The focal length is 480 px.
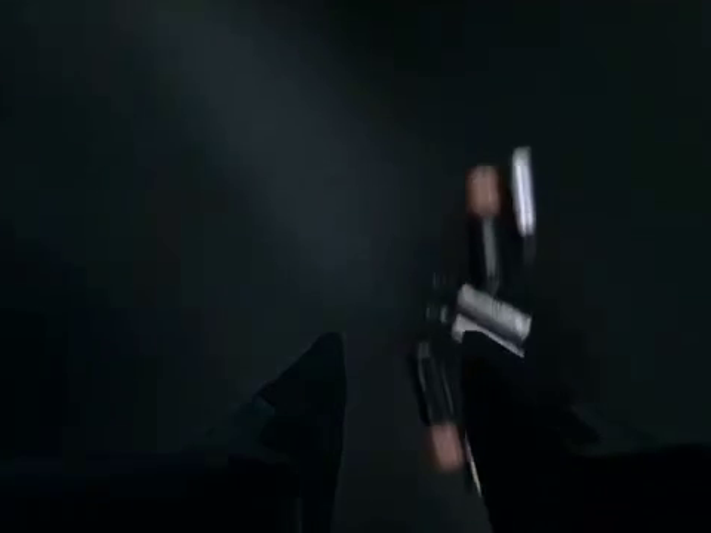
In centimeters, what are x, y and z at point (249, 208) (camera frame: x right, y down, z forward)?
(-5.2, -2.9, 23.7)

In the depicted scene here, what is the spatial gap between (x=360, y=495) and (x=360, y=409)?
1.56 inches

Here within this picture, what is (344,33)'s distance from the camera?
22.9cm

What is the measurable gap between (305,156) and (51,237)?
151 millimetres

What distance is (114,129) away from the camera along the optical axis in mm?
254

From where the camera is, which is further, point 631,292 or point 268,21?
point 268,21

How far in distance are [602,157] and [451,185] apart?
2.50 inches

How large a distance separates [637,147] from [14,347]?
328mm

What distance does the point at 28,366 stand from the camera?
26.2cm

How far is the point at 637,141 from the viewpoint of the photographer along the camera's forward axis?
0.20 m

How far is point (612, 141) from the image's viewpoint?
0.20 metres

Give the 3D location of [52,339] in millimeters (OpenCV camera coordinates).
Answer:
(-165, 40, 259)

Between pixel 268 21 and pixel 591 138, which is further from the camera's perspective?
pixel 268 21

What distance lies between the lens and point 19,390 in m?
0.26

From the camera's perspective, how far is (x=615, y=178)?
20.3 centimetres

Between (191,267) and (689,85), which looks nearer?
(689,85)

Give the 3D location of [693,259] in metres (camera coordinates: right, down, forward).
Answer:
(0.138, -0.003, 0.196)

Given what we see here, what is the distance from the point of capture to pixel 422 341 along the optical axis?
21.7 centimetres

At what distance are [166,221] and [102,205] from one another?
0.04m

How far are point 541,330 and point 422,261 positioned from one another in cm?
5.9

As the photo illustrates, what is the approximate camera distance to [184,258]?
244 millimetres
